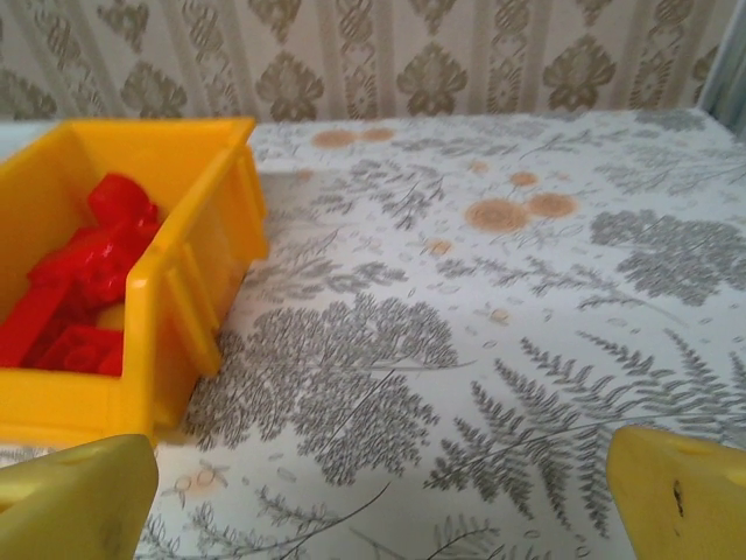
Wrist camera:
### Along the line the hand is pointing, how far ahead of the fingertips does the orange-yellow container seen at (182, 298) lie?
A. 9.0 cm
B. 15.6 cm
A. 9.0 cm

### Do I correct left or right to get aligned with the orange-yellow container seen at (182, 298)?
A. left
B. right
A. left

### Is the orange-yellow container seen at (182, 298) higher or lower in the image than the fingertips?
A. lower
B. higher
B. higher

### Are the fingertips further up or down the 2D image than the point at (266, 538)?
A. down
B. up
B. up

